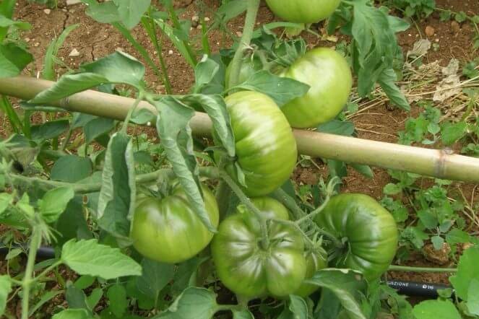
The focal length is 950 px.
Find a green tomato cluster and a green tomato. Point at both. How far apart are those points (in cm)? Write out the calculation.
Green tomato cluster: at (264, 177), depth ~ 77.7 cm
Green tomato: at (261, 141), depth ~ 75.3 cm
Difference across the image ~ 2.9 cm
Depth difference = 77.7 - 75.3 = 2.4 cm
Total distance = sqrt(difference across the image**2 + depth difference**2) = sqrt(2.9**2 + 2.4**2) = 3.8 cm
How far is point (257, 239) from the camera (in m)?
0.839
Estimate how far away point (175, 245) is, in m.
0.772
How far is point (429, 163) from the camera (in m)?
0.796
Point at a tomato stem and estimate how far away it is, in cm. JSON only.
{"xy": [26, 315], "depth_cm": 68.8}
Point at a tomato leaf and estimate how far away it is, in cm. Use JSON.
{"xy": [175, 155], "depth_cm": 70.8}
